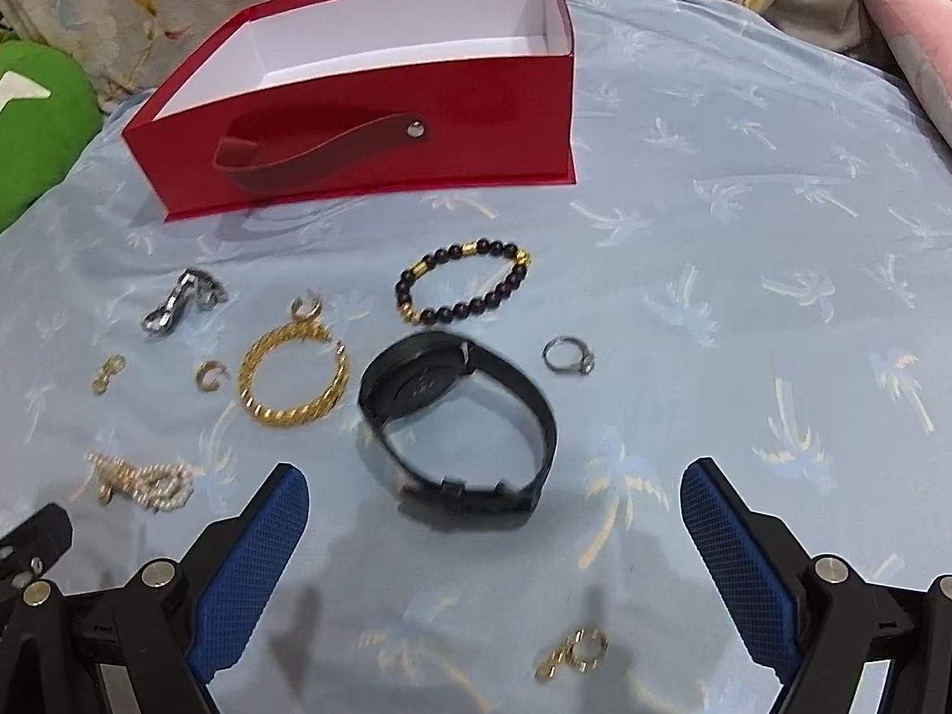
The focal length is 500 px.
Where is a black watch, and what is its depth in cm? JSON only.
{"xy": [424, 366], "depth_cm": 18.9}
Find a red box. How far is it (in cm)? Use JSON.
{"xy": [415, 77], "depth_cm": 25.3}
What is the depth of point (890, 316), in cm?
22.8
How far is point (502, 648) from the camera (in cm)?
15.0
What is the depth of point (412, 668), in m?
0.15
